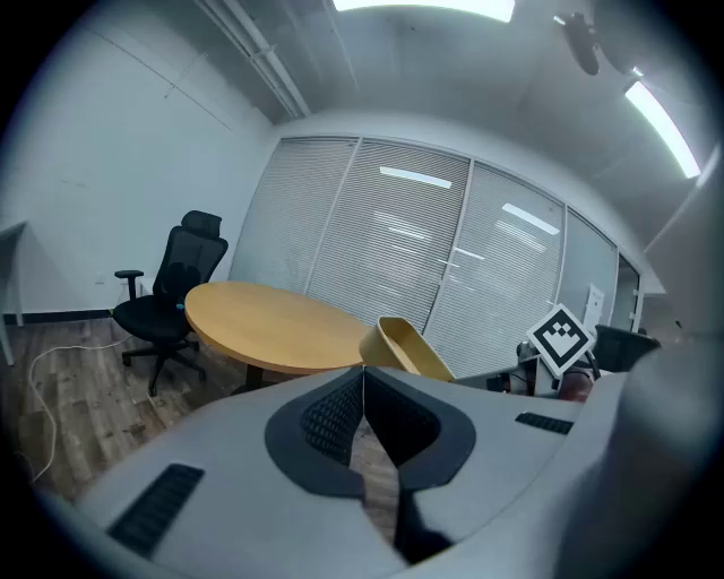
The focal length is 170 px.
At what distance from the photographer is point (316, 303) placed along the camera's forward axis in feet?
4.155

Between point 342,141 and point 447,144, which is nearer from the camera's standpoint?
point 447,144

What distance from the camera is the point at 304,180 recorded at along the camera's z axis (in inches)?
63.49

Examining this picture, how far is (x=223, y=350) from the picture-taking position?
0.389 m

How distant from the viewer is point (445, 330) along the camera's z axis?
1.328 metres

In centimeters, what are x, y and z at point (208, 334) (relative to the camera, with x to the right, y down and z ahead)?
(-46.3, 13.8, 40.0)

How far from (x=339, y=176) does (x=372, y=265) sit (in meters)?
0.979

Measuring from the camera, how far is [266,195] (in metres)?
1.708

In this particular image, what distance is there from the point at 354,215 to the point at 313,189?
0.564 meters

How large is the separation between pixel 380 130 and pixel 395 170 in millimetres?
578

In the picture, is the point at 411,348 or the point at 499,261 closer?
the point at 411,348

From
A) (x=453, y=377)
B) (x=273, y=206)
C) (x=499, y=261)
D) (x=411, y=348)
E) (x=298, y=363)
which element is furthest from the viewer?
(x=273, y=206)

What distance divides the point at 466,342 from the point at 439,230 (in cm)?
98.8

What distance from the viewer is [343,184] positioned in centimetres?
152.5

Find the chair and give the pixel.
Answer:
(170,295)

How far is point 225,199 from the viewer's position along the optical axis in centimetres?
148.0

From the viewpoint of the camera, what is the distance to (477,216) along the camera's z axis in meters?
1.275

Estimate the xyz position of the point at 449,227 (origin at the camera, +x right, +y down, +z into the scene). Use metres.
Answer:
(0.747, -0.524, 1.339)

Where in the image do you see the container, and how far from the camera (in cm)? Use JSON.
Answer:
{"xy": [404, 348], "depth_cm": 27.0}

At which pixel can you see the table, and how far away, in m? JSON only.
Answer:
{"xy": [272, 326], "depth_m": 0.644}
